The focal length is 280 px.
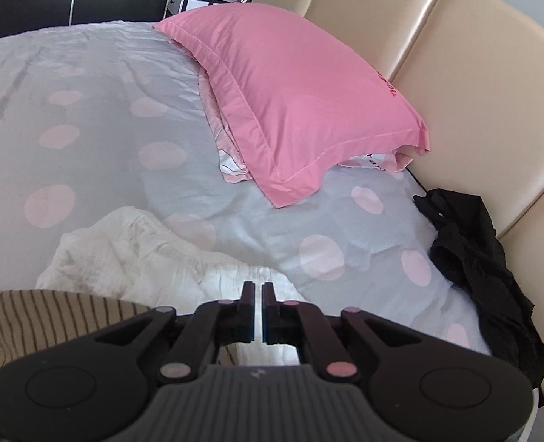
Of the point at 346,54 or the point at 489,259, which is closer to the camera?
the point at 489,259

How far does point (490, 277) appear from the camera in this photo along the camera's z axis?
0.397 meters

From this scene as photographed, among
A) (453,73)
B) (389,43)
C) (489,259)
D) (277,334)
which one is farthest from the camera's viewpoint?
(389,43)

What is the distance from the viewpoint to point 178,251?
281 millimetres

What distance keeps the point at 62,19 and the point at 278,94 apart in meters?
1.947

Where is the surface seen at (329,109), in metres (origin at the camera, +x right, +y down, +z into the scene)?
(0.098, -0.190, 0.450)

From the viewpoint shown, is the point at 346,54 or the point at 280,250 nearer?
the point at 280,250

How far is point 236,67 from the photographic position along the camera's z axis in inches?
19.25

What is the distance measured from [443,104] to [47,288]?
0.763 m

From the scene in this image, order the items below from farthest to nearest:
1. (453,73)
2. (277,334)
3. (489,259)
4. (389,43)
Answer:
(389,43), (453,73), (489,259), (277,334)

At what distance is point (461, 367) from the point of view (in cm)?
5.0

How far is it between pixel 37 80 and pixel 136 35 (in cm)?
46.2

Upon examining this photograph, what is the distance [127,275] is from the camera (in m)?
0.219

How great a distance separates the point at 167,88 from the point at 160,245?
1.382 feet

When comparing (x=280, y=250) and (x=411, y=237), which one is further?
(x=411, y=237)

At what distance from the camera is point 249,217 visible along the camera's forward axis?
14.61 inches

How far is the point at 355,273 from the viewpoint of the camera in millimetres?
368

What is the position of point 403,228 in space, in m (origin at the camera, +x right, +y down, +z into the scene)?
(0.240, 0.014, 0.476)

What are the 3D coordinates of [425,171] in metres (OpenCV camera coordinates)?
(0.369, -0.117, 0.601)

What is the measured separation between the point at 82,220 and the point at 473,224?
638 millimetres

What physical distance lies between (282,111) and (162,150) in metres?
0.198

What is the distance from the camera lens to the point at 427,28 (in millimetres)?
493

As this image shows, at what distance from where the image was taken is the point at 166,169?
37.6cm
